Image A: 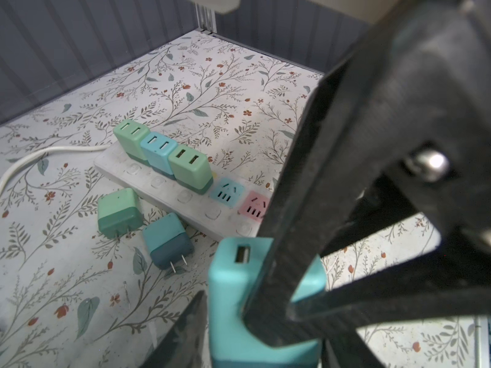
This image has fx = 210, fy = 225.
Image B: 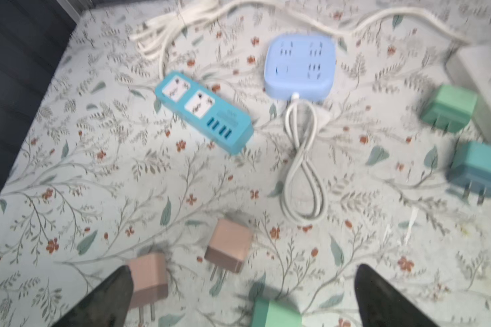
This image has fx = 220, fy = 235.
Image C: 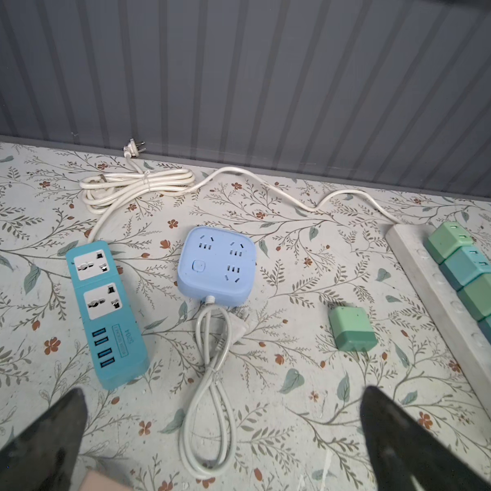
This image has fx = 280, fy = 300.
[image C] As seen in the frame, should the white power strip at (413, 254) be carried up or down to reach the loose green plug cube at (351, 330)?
Down
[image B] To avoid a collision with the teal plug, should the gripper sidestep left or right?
Left
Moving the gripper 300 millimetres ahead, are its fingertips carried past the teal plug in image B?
Yes
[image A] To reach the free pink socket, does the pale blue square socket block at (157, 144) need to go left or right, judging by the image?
Right
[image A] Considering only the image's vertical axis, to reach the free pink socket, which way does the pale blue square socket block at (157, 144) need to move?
Down
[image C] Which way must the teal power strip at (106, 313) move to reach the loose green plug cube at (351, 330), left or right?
Right
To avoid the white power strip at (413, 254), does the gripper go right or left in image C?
Left
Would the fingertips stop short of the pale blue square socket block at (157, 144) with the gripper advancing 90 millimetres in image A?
Yes
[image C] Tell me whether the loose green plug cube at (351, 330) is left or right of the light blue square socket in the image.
Right
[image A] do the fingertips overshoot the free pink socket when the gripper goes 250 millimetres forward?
Yes
